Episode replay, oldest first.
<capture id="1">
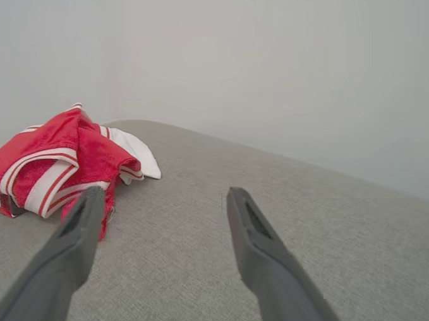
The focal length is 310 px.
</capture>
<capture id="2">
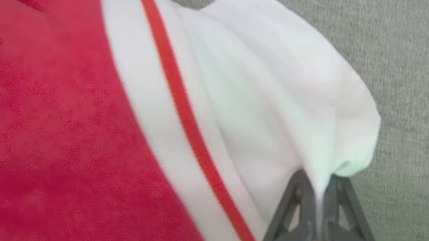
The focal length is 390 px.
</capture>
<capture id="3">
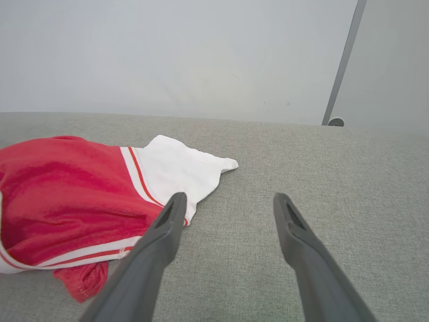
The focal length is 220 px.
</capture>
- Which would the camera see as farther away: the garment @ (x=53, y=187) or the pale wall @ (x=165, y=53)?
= pale wall
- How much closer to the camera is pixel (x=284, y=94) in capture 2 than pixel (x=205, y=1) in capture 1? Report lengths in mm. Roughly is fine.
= 477
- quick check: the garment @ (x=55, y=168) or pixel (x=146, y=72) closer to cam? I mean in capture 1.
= garment @ (x=55, y=168)
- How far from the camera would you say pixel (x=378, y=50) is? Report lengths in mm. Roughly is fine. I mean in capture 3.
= 498
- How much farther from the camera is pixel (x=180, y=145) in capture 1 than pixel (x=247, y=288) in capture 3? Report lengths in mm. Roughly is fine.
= 309
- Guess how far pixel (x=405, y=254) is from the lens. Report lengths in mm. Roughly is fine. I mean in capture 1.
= 300
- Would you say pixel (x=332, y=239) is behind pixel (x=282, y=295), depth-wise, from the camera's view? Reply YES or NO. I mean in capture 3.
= YES
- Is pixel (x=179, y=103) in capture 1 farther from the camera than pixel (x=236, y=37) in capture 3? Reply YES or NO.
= YES
